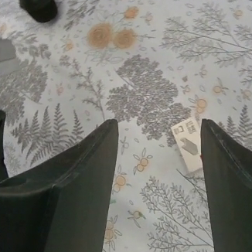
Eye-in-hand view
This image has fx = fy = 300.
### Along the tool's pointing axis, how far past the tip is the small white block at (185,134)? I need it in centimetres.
9.2

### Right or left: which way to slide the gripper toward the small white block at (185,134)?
right

